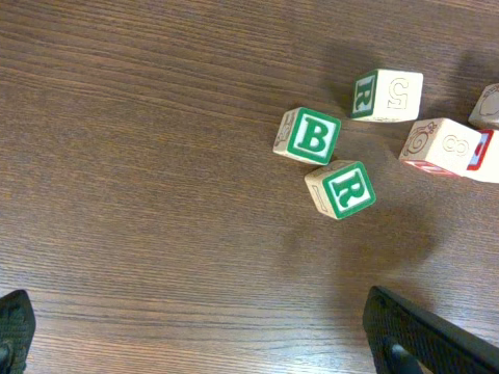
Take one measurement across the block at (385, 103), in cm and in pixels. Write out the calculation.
Physical size: about 3.2 cm
Edges: (384, 121), (389, 70)
Apparent size = sqrt((389 - 384)^2 + (121 - 70)^2) = 51 px
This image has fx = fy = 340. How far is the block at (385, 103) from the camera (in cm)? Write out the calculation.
Distance = focal length * physical size / apparent size = 340 * 3.2 / 51 = 21.3 cm
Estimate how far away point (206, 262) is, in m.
0.250
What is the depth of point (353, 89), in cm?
24.3
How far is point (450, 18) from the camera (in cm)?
24.4
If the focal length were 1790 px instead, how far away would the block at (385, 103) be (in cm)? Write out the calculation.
Distance = focal length * physical size / apparent size = 1790 * 3.2 / 51 = 112.3 cm
